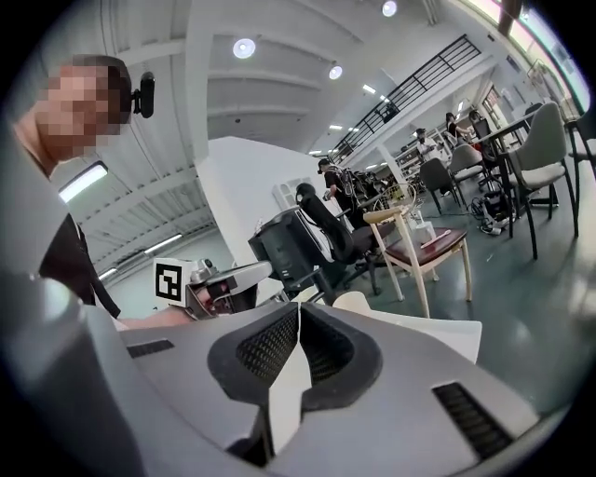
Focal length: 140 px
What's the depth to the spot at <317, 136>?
587.4 cm
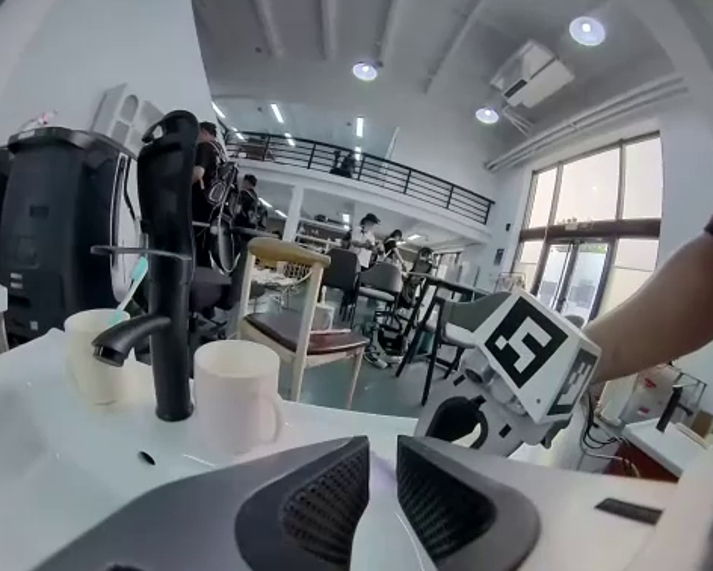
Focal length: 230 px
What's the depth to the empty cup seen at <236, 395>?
17.2 cm
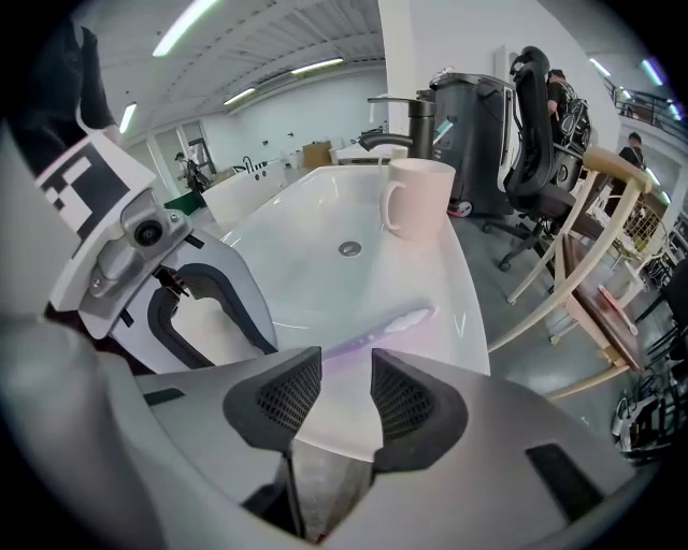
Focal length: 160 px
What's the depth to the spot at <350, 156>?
86.4 cm
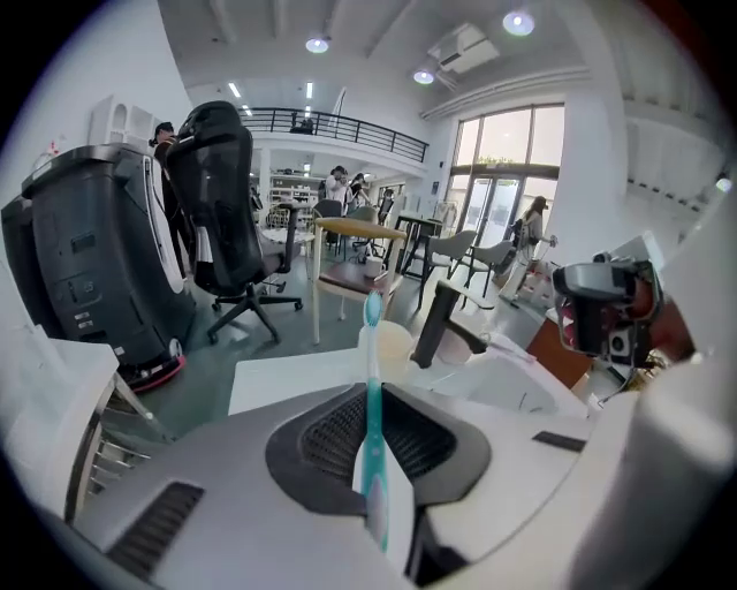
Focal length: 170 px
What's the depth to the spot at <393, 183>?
593.1 cm
